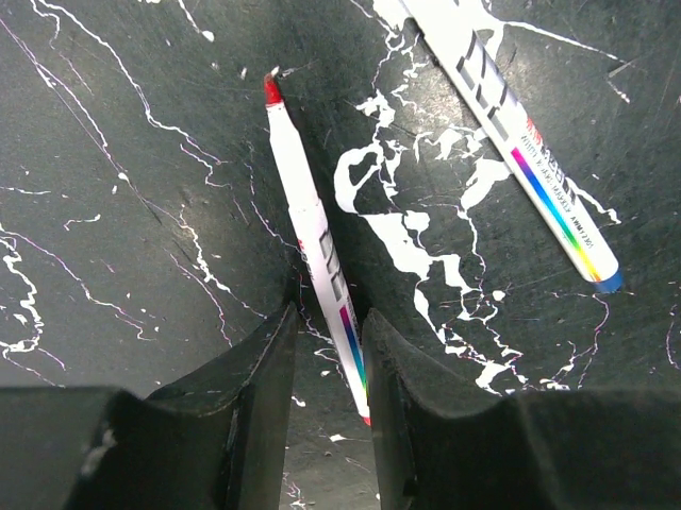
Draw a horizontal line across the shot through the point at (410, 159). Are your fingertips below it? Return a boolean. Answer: True.
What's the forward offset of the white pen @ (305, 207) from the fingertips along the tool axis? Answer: About 0.6 centimetres.
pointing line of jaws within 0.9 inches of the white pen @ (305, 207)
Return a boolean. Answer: False
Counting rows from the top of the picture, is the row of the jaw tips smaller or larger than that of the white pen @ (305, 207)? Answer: The row number is larger for the jaw tips.
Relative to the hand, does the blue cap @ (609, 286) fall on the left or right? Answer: Right, that's it.
